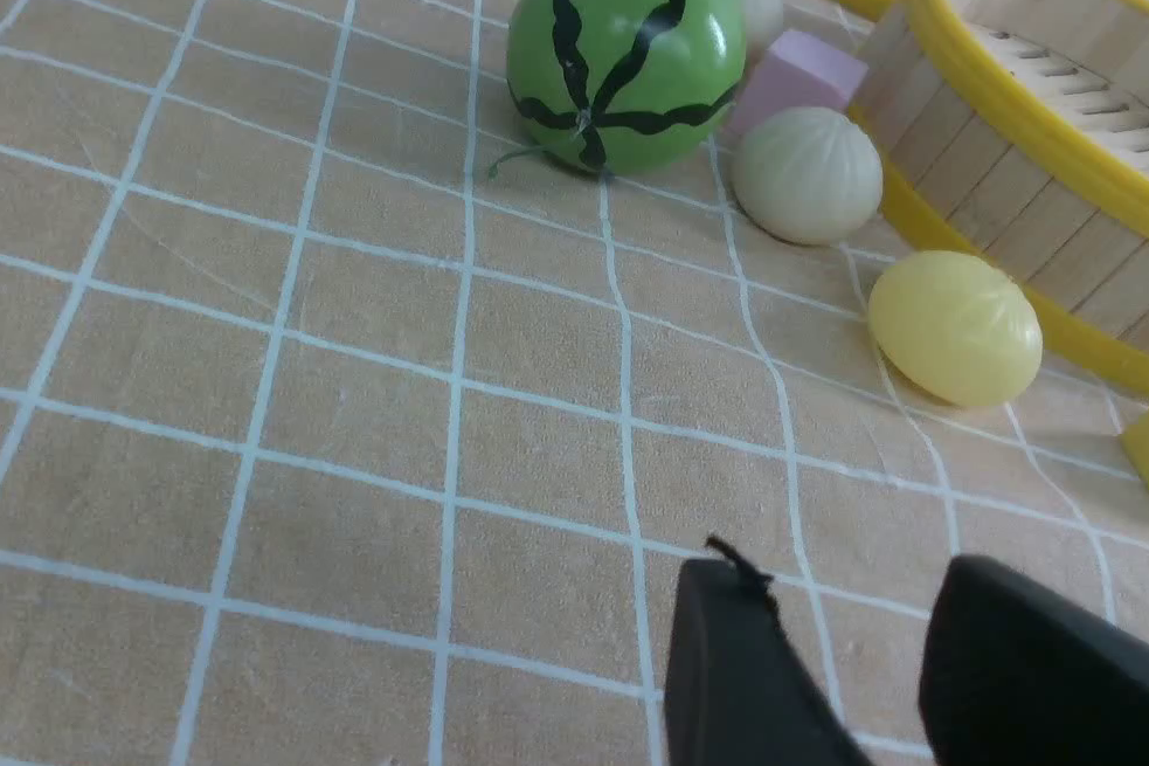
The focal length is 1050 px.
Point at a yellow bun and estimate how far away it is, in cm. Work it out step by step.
Pixel: (955, 328)
Edge pixels: (894, 265), (1021, 392)
Size in pixels = √((1021 − 894)² + (392 − 265)²) = 180 px
Real size ≈ 5.4 cm
Distance from the camera = focal length × real size / size in pixels = 1050 × 5.4 / 180 = 31.5 cm
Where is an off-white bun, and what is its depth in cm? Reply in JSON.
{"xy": [807, 174], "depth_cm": 36.2}
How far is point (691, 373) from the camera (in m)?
0.305
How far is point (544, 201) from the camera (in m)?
0.339
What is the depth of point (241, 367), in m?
0.252
